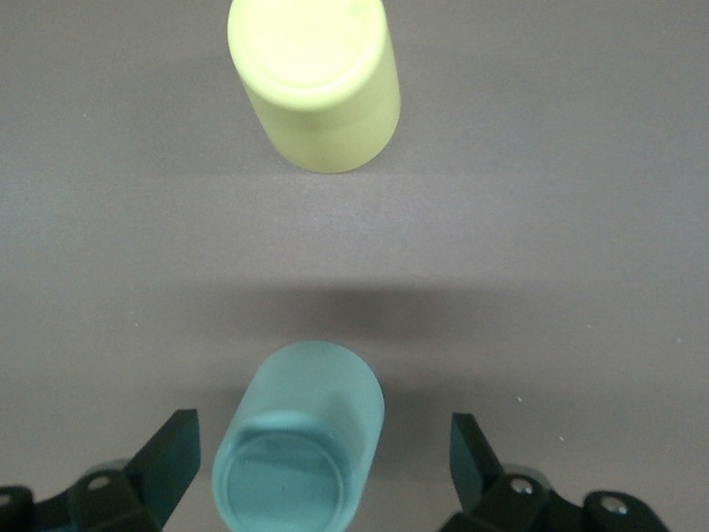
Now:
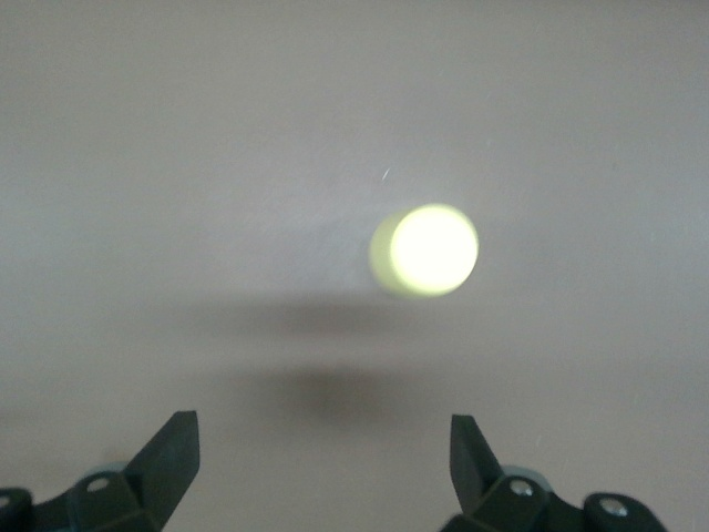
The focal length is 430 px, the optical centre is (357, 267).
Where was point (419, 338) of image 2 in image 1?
[333, 231]
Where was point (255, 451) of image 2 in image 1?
[96, 392]
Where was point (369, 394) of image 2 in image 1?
[258, 313]
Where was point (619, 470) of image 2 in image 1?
[642, 442]
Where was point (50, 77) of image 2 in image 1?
out of view
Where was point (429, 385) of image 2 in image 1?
[348, 302]
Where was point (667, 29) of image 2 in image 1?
out of view
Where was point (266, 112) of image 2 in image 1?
out of view
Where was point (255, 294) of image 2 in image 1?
[93, 163]
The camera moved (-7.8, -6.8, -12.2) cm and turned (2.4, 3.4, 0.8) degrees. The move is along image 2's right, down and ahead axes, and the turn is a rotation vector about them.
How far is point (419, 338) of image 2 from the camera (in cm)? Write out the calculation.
Match in image 1: (333, 231)
Lens distortion: small
Without the rotation = (333, 231) rotated by (-2.4, -3.4, -0.8) degrees = (307, 249)
Disparity in x = 307 - 419 = -112 px
Pixels from centre = 307 - 357 = -50 px
Depth = (focal length * move right - pixels from centre * move ahead) / disparity = (430 * (-7.8) - (-50) * (-12.2)) / (-112) = (-3354 - 610) / (-112) = -3964 / (-112) = 35.4 cm
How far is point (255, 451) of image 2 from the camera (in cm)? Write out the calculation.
Match in image 1: (96, 392)
Lens distortion: small
Without the rotation = (96, 392) rotated by (-2.4, -3.4, -0.8) degrees = (58, 421)
Disparity in x = 58 - 255 = -197 px
Pixels from centre = 58 - 357 = -299 px
Depth = (focal length * move right - pixels from centre * move ahead) / disparity = (430 * (-7.8) - (-299) * (-12.2)) / (-197) = (-3354 - 3647.8) / (-197) = -7001.8 / (-197) = 35.5 cm
